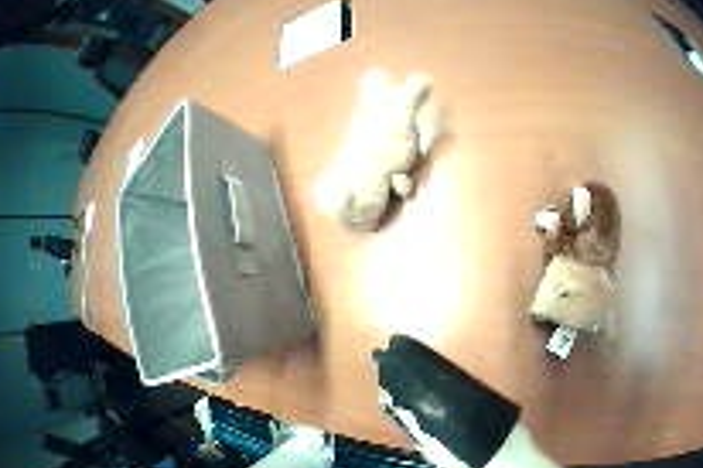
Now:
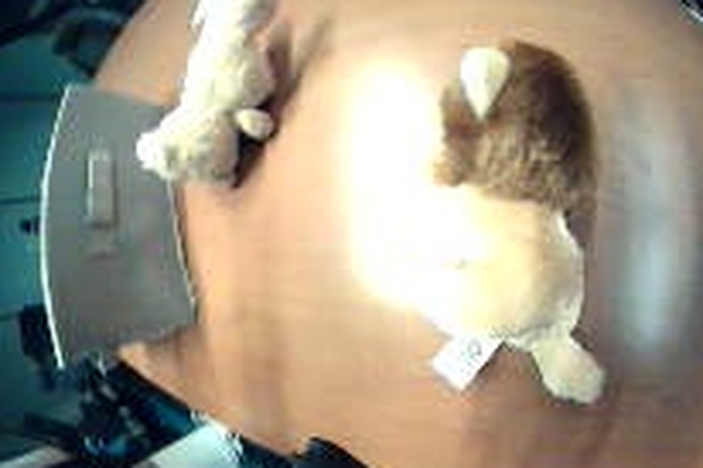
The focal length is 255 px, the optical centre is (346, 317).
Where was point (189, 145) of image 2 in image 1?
[364, 196]
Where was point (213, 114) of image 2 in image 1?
[382, 174]
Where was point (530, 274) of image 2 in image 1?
[596, 298]
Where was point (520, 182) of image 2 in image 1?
[593, 258]
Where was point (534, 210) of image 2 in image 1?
[594, 268]
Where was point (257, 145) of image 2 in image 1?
[399, 201]
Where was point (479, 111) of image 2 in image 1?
[578, 223]
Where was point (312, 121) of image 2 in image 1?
[443, 190]
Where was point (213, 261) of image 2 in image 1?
[342, 287]
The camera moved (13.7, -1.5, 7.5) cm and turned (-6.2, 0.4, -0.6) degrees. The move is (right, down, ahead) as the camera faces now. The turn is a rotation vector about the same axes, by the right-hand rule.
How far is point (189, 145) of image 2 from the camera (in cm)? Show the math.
Match in image 1: (364, 196)
Lens distortion: too large to triangulate
Estimated depth ≈ 15.2 cm
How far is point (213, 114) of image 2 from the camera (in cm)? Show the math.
Match in image 1: (382, 174)
Lens distortion: too large to triangulate
Estimated depth ≈ 14.9 cm
